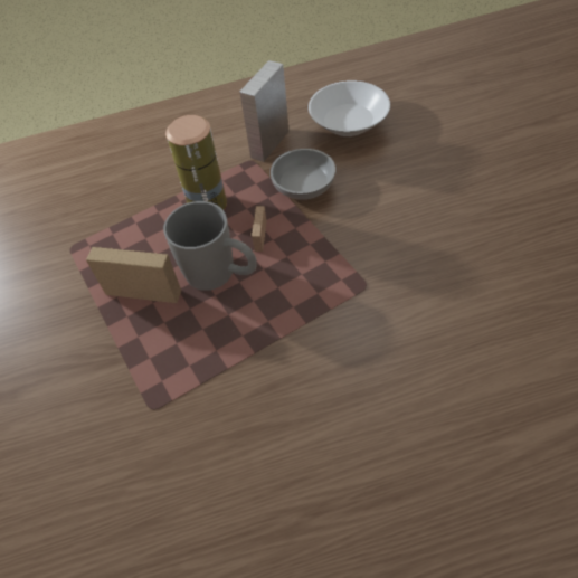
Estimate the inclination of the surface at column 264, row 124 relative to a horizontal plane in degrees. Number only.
89
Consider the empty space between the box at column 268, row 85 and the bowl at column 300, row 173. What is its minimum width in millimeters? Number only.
34
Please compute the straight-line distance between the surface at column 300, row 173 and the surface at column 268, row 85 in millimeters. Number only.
124
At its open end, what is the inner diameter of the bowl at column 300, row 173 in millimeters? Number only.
81
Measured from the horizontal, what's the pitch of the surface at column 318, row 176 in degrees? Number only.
1
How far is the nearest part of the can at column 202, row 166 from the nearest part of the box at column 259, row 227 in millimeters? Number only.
51
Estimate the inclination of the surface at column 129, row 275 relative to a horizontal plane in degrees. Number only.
90
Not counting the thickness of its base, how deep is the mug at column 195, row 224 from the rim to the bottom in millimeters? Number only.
83
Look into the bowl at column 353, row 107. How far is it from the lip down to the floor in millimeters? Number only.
25
